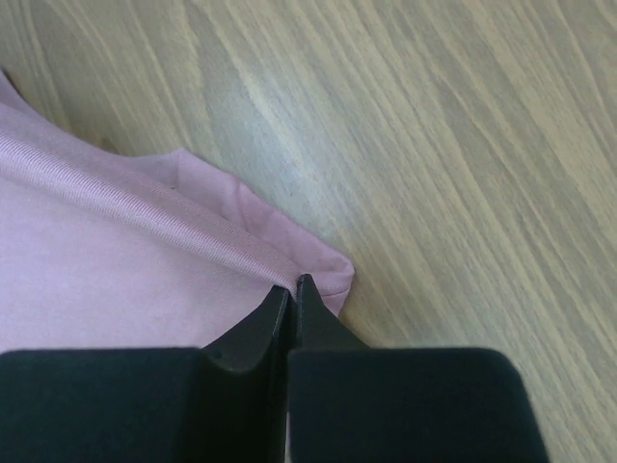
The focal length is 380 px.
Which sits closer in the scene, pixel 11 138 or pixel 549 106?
pixel 11 138

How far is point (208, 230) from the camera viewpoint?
15.1 centimetres

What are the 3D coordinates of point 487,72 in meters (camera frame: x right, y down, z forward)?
(0.085, -0.077, 0.180)

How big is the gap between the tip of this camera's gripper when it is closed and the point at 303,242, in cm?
3.7

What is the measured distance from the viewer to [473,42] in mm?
182

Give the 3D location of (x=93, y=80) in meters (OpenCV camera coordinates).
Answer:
(-0.117, -0.083, 0.202)

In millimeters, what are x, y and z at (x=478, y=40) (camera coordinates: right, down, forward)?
(81, -94, 182)

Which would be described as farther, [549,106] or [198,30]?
[198,30]

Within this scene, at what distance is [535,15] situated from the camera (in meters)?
0.18

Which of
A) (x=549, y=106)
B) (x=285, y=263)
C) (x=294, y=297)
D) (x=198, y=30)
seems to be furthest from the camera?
(x=198, y=30)

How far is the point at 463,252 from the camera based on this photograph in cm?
17.7

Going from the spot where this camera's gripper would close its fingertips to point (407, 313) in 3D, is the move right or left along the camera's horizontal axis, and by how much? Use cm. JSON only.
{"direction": "right", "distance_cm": 5.1}

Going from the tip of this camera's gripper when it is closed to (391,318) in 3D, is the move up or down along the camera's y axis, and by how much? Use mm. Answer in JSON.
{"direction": "down", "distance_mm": 21}

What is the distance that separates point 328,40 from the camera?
18.9 cm

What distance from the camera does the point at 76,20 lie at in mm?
205

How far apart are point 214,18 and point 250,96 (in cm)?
4.7

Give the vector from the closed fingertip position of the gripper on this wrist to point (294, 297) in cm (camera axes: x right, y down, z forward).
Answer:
(0.1, 0.1, -2.6)

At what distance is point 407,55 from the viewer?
185 millimetres

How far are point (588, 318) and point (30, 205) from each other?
10.32 inches

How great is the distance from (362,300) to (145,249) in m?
0.11

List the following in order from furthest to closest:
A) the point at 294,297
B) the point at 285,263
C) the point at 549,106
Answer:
1. the point at 549,106
2. the point at 285,263
3. the point at 294,297

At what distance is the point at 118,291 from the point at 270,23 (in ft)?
0.51

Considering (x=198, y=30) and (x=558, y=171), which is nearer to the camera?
(x=558, y=171)

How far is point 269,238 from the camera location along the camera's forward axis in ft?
0.61

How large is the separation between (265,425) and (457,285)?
5.45 inches

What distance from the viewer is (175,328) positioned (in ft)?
0.61

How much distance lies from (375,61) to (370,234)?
0.282 ft
